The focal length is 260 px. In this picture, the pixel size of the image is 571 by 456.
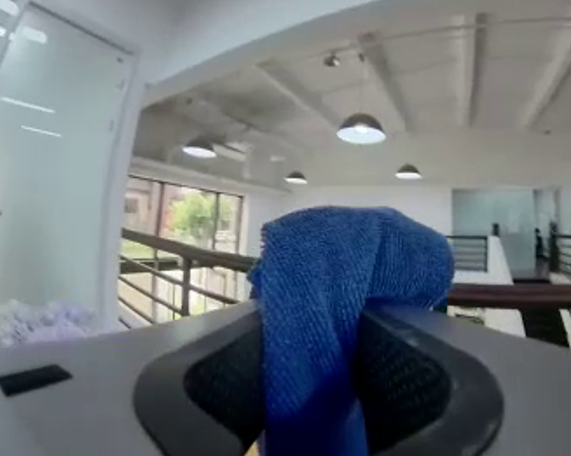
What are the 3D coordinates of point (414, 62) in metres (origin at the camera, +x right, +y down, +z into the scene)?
(1.976, -2.518, 3.222)

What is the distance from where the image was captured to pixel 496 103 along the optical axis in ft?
12.37

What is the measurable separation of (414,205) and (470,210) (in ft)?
4.86

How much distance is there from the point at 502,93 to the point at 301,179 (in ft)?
16.02

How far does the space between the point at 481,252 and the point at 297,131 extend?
17.339ft

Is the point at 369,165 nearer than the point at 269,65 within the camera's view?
No

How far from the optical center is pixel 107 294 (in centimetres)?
188.1

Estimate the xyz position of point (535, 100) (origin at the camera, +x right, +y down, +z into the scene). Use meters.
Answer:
(4.624, -2.161, 3.208)

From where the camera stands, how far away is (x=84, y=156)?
1.65m

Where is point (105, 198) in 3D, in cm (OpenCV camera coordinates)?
(-133.9, -16.8, 181.3)

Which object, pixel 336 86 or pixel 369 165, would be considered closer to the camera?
pixel 336 86

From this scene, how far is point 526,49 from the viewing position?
2.23 metres

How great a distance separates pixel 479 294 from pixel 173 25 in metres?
2.84

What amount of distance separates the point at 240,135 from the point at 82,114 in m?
4.61

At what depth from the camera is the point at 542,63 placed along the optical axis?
92.63 inches

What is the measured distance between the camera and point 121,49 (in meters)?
1.65

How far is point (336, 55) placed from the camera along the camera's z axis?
8.317 ft

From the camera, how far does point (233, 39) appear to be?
1.37 metres

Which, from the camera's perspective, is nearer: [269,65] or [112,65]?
[112,65]

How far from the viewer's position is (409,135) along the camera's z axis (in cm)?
590.4

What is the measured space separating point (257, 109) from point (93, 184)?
13.224 feet

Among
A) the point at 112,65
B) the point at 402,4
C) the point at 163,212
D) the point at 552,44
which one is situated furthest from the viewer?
the point at 163,212

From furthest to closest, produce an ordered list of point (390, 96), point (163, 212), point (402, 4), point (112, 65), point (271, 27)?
1. point (163, 212)
2. point (390, 96)
3. point (112, 65)
4. point (271, 27)
5. point (402, 4)
